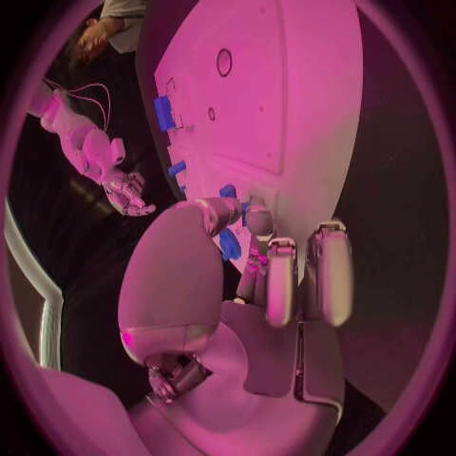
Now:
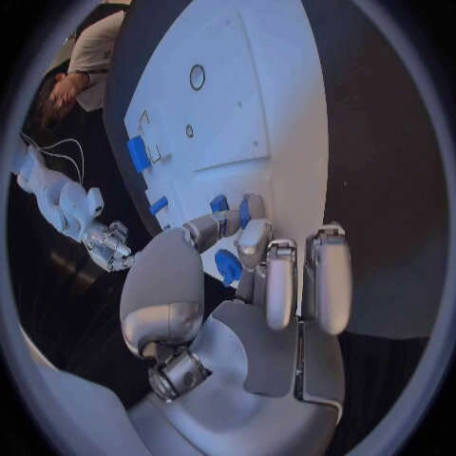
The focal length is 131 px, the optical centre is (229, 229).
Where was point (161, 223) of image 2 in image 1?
[178, 182]
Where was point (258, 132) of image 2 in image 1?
[275, 145]
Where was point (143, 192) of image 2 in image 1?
[166, 147]
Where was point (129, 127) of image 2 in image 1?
[158, 84]
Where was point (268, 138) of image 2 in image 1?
[283, 154]
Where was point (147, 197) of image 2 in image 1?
[169, 154]
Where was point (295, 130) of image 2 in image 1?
[312, 159]
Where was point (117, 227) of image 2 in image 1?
[135, 177]
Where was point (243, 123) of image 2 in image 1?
[262, 130]
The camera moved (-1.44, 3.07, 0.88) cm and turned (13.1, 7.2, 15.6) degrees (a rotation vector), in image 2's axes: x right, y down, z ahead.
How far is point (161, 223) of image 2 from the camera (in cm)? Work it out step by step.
In image 1: (178, 182)
Lens distortion: too large to triangulate
Depth ≈ 33.5 cm
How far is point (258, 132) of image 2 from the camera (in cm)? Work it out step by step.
In image 1: (275, 145)
Lens distortion: too large to triangulate
Depth ≈ 10.5 cm
